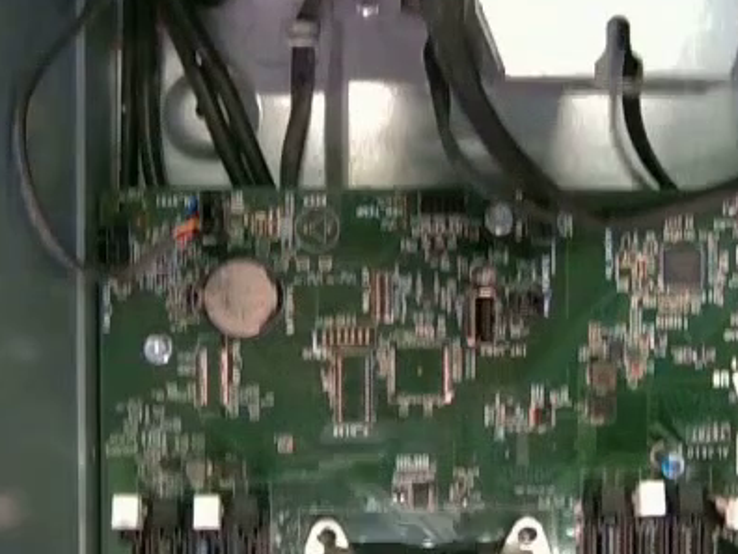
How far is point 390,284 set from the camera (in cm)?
20.6

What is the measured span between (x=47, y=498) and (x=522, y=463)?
0.12 metres

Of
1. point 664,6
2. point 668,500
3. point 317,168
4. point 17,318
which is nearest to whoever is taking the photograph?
point 664,6

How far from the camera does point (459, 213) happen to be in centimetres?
20.4

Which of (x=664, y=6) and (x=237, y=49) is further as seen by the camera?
(x=237, y=49)

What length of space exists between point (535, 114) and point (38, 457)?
0.532ft

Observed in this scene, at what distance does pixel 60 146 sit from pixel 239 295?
0.06 metres

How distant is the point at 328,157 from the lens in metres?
0.22

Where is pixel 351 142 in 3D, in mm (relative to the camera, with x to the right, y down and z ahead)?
(-5, -40, 221)

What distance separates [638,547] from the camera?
20.0cm

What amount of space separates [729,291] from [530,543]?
9.0cm

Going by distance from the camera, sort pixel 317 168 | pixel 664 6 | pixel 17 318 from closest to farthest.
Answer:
pixel 664 6, pixel 17 318, pixel 317 168

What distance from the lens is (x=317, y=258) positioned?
206mm

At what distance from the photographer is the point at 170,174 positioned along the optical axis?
0.22m

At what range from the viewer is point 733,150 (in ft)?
0.71

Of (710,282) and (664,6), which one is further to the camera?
(710,282)

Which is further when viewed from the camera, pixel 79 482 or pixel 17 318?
pixel 79 482

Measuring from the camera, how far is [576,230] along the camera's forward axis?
0.20 metres

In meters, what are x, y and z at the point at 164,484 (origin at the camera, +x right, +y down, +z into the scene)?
(-0.056, 0.057, 0.207)

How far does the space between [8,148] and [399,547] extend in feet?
0.45

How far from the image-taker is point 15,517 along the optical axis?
16.7 cm

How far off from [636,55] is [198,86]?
0.13 meters

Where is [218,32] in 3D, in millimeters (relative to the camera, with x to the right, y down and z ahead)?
(-45, -73, 224)
